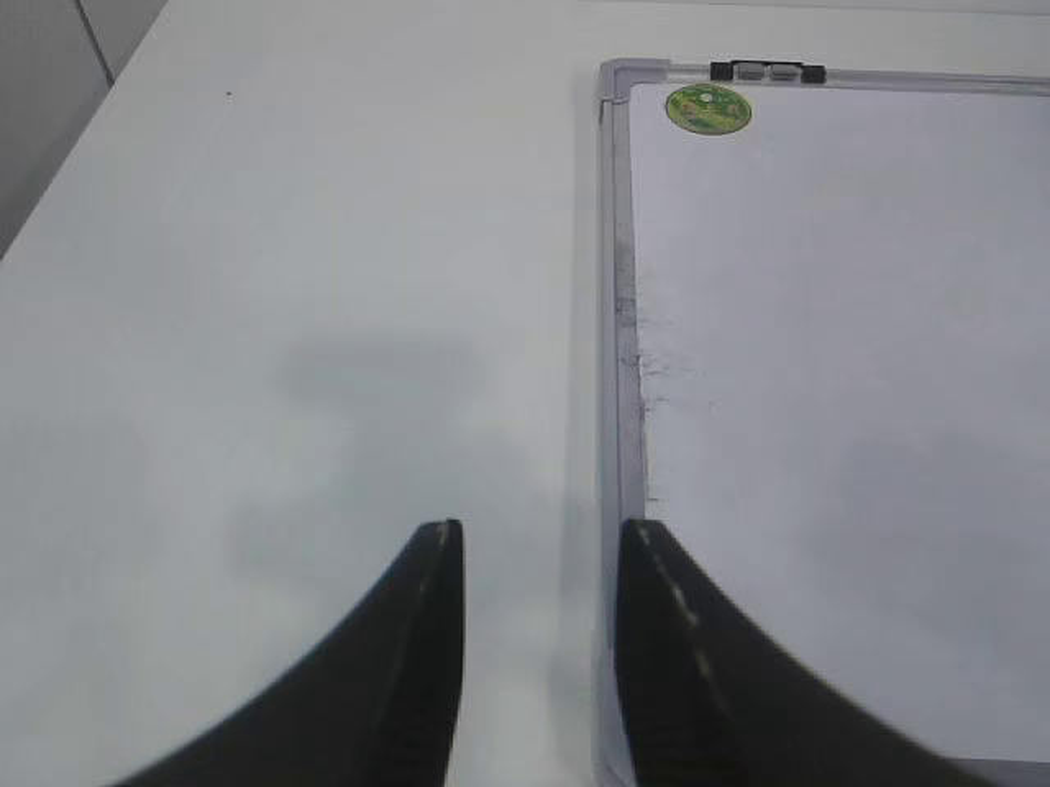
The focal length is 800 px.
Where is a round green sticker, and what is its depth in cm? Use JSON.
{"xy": [712, 110], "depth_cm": 48.3}
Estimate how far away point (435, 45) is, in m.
0.521
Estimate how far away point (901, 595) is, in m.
0.302
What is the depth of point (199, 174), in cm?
44.0
